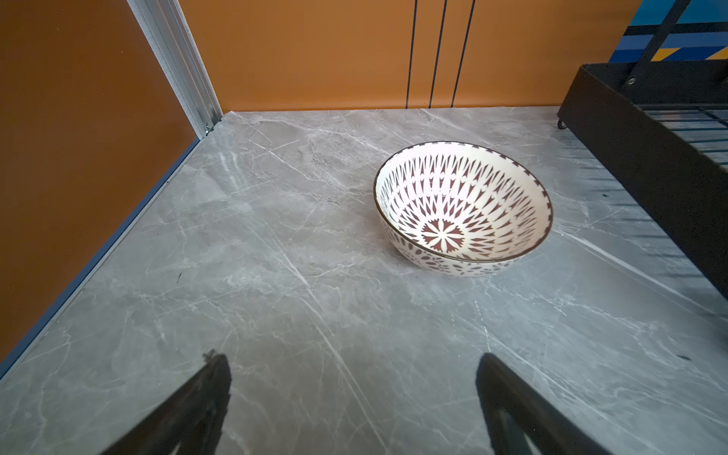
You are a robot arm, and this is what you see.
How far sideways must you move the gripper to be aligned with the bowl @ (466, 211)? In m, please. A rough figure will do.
Just about 0.10 metres to the right.
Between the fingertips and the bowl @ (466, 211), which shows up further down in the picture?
In the picture, the fingertips appear further down.
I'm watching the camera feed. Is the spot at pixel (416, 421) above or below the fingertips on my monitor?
The spot at pixel (416, 421) appears below the fingertips in the picture.
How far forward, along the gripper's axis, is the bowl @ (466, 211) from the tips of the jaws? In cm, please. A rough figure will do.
14 centimetres forward.
